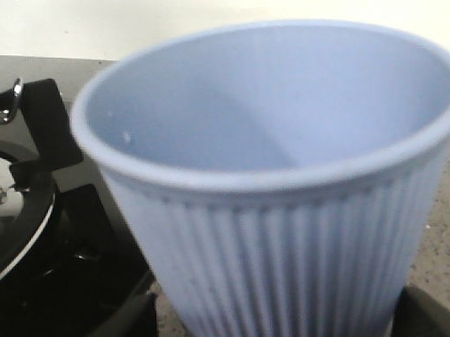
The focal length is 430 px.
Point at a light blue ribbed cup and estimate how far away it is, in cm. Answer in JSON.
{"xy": [269, 155], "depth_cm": 14.0}
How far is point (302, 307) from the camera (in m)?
0.083
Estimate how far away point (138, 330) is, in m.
0.100
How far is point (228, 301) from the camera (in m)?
0.084
